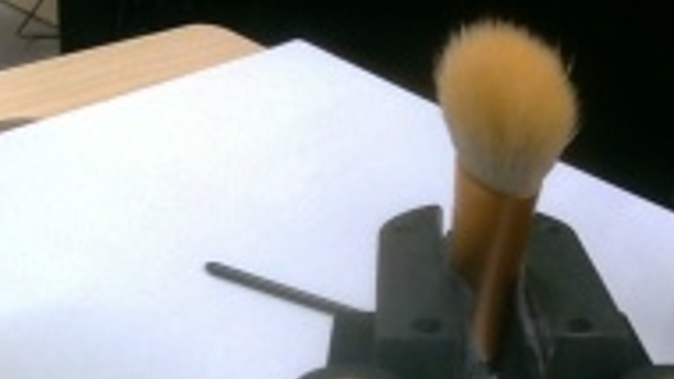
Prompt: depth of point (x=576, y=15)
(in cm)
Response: roughly 105.6 centimeters

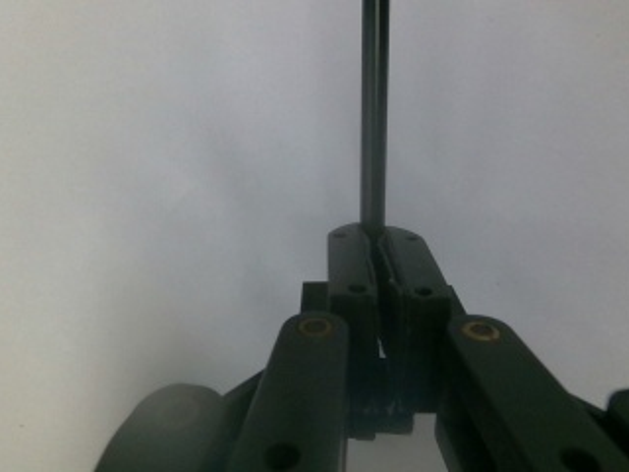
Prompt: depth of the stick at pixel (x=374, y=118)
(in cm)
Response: roughly 8.2 centimeters

